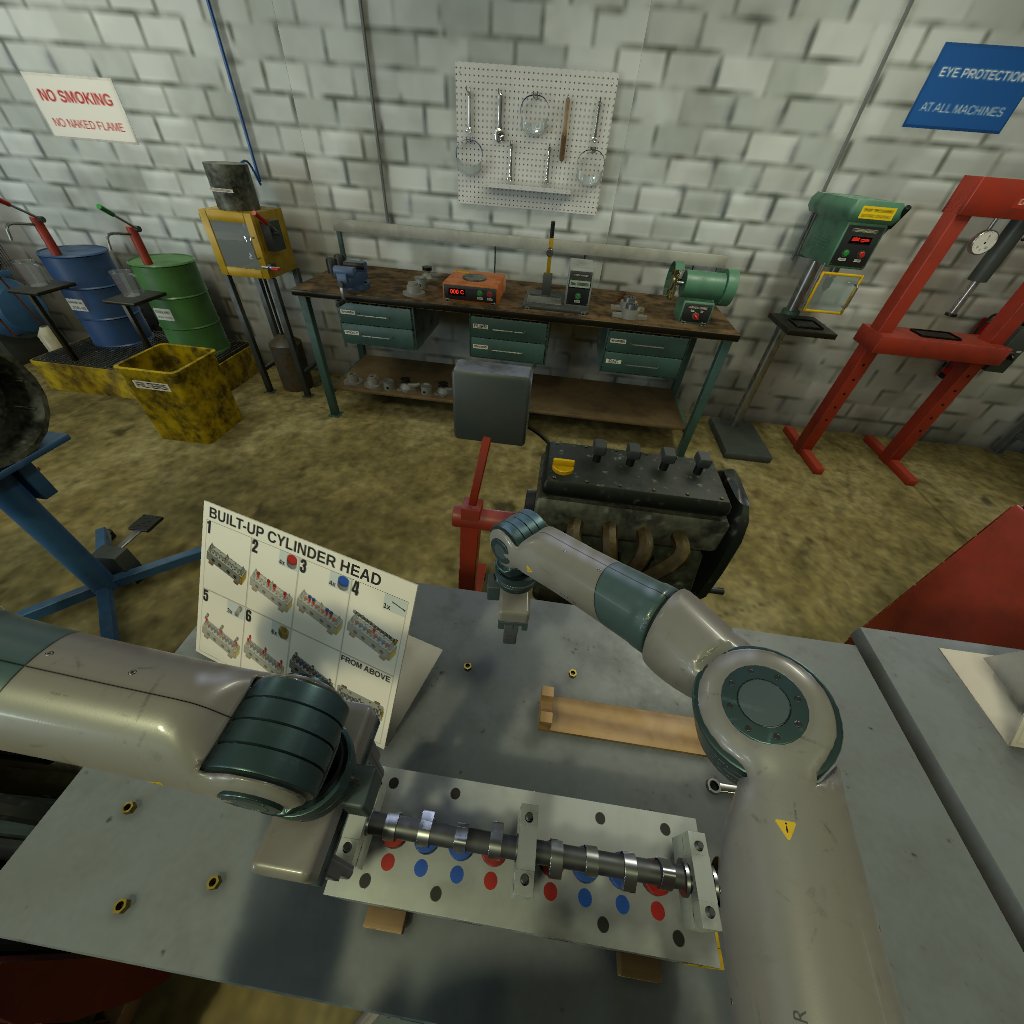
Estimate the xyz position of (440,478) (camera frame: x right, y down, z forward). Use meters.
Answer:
(-0.462, -0.216, 2.575)

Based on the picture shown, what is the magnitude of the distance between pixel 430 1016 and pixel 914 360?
4.256 meters

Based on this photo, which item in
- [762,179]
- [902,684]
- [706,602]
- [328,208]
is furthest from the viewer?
[328,208]

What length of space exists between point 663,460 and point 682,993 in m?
0.925

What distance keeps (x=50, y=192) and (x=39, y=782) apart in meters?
4.010

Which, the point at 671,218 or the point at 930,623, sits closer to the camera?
the point at 930,623

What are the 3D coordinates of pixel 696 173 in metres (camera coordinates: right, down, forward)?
(1.105, -2.028, 2.389)

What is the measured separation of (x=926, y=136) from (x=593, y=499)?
3.090 meters

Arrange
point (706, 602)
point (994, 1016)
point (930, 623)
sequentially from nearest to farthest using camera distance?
point (994, 1016)
point (930, 623)
point (706, 602)

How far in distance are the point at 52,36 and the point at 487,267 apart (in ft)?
9.125

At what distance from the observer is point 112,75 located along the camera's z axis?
2427 mm

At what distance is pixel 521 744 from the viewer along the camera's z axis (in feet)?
2.213

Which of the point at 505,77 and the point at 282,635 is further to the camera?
the point at 505,77

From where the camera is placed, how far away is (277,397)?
3.203m

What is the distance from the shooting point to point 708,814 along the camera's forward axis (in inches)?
24.35

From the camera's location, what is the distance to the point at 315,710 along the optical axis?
272 millimetres

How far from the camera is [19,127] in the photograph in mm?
2660

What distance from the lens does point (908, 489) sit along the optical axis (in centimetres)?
279.6

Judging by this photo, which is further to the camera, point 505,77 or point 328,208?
point 328,208

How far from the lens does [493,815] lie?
51.0 centimetres

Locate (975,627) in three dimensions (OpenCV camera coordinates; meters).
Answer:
(1.455, 0.363, 1.252)

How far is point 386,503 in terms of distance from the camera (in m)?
2.373

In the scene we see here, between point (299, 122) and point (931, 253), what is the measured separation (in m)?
3.730
